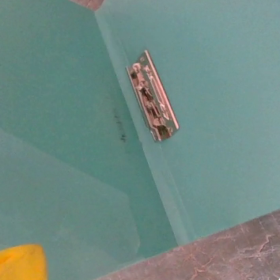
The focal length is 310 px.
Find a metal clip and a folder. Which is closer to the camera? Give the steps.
Metal clip: pixel (153, 106), depth ~ 33.6 cm
Folder: pixel (264, 74), depth ~ 24.2 cm
Depths: 24.2 < 33.6
Closer to the camera: folder
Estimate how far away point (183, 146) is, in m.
0.316
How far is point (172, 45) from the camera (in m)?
0.308
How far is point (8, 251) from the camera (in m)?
0.084
